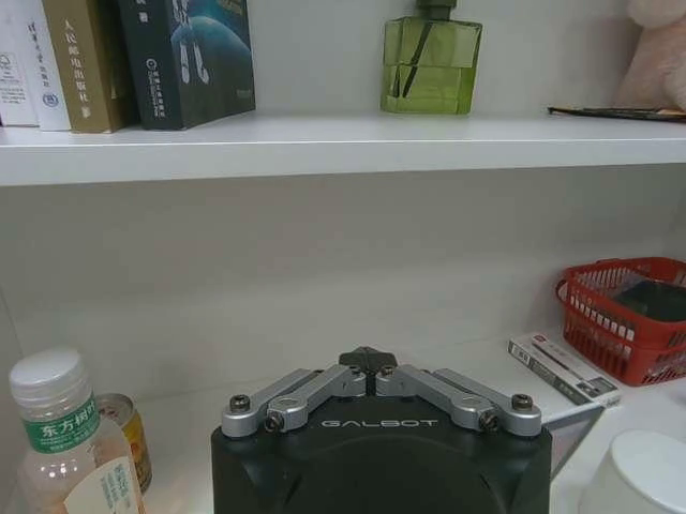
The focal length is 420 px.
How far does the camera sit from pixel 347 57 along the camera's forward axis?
410 millimetres

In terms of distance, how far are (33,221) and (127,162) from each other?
266 mm

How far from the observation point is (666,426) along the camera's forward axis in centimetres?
46.2

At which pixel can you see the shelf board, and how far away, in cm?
(343, 145), 22.6 cm

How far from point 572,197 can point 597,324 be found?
0.167 meters

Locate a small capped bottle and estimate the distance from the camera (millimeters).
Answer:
[59,444], 249 millimeters

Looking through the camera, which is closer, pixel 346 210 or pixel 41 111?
pixel 41 111

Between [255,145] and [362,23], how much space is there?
26.4 cm

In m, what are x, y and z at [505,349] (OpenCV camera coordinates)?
(0.226, 0.121, 0.592)

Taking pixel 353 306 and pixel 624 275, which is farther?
pixel 624 275

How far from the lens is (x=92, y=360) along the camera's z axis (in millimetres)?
453

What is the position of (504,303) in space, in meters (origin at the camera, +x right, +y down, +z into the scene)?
(0.224, 0.056, 0.590)

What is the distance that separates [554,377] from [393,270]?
24.1 centimetres

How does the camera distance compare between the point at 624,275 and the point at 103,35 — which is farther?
the point at 624,275

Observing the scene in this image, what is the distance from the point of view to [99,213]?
0.401m

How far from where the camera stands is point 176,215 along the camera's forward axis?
421mm

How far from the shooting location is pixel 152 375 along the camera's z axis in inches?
18.89

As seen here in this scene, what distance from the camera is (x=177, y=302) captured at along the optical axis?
456mm

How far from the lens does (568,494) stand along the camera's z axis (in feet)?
1.275
